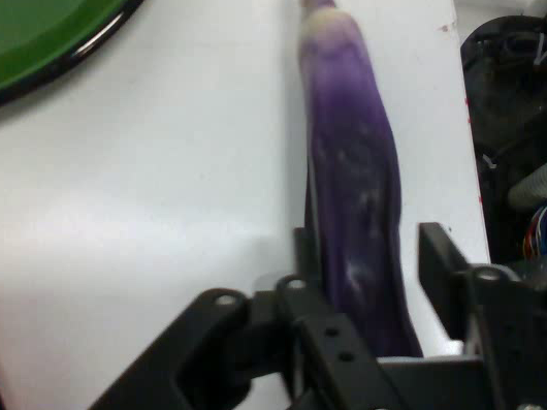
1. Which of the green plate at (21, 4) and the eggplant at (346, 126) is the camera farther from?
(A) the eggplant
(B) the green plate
B
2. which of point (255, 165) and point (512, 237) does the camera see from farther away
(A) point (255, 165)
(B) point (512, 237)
B
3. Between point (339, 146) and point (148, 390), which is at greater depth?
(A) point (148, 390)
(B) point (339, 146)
B
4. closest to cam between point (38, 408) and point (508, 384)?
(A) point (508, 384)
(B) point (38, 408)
A
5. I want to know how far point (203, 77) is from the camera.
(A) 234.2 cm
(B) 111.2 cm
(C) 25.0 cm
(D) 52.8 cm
C
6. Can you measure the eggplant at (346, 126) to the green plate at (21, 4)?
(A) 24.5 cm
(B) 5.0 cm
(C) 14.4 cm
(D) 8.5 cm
C
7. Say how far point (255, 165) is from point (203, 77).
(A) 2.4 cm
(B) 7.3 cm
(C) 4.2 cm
C
